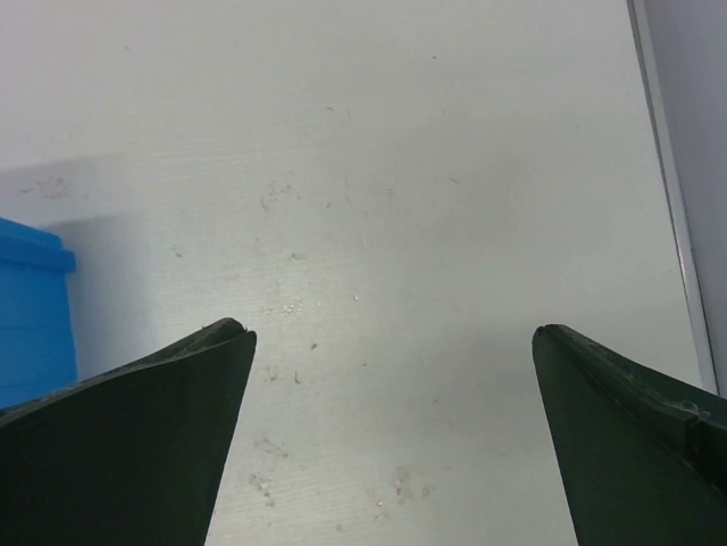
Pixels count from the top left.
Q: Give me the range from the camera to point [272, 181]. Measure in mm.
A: 415 millimeters
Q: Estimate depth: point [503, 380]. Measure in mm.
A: 390 millimeters
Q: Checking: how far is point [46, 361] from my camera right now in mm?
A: 364 millimeters
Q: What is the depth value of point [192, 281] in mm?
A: 408 millimeters
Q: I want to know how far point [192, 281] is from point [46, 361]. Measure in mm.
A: 113 millimeters
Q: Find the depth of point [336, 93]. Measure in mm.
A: 422 millimeters
